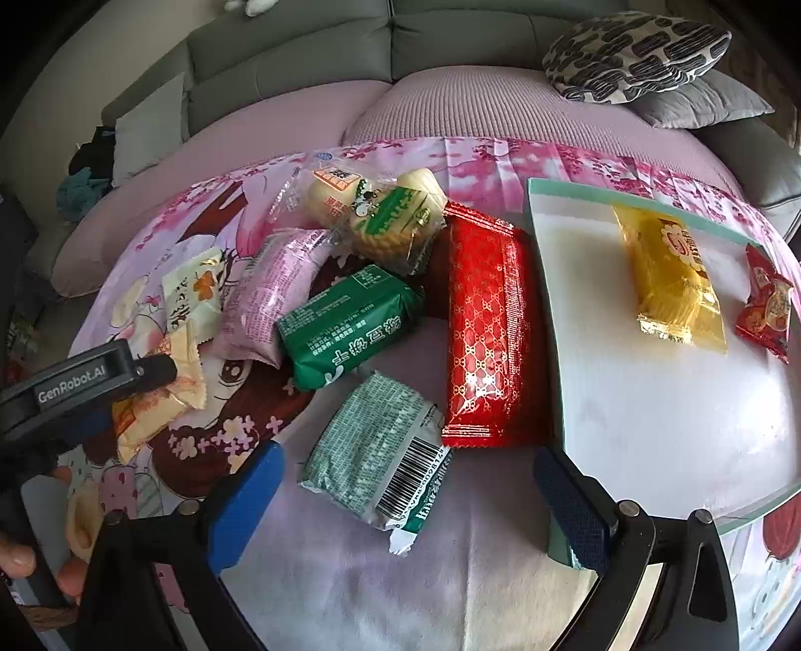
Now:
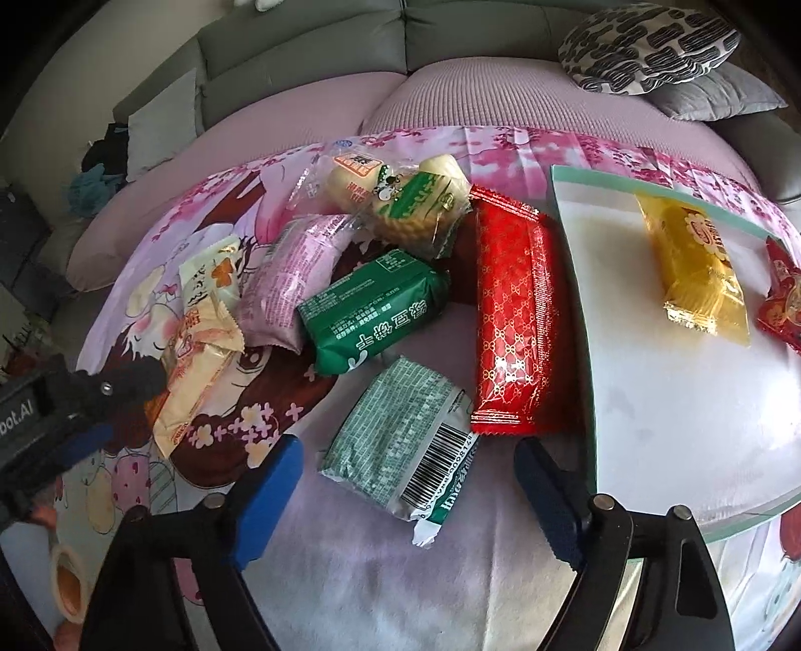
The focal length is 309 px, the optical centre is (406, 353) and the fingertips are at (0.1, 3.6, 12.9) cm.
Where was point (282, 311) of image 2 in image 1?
[261, 326]
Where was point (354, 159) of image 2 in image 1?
[333, 174]
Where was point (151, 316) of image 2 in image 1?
[135, 327]
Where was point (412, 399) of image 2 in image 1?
[385, 413]
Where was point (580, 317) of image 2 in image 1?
[551, 331]
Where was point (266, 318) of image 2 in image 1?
[246, 333]
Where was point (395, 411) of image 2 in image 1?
[369, 425]
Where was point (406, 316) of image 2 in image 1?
[380, 332]
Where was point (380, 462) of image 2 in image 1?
[356, 475]
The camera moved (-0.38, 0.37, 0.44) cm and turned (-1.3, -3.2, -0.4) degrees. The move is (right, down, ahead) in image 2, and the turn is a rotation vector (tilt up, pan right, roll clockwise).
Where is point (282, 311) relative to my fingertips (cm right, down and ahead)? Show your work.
Match in image 1: (261, 326)
Lens distortion: small
Without the rotation = (261, 326) rotated by (1.3, 3.2, 0.4) degrees = (281, 319)
Shift in y = 319 - 311 = 8 px, too small to triangulate
Depth: about 15.3 cm
Right of the camera: about -6.5 cm
Down from the camera: about -2.2 cm
Offset = (right, down, depth) - fingertips = (-6.5, -2.2, 15.3) - (0.1, 3.6, 12.9) = (-6.6, -5.8, 2.4) cm
If I closed now, would that point be between the fingertips? no
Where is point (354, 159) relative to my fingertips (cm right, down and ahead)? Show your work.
Match in image 1: (333, 174)
Lens distortion: too large to triangulate
Depth: about 19.1 cm
Right of the camera: about -3.8 cm
Down from the camera: about -14.1 cm
Offset = (right, down, depth) - fingertips = (-3.8, -14.1, 19.1) - (0.1, 3.6, 12.9) = (-3.9, -17.7, 6.2) cm
If I closed now, would that point be between the fingertips? no
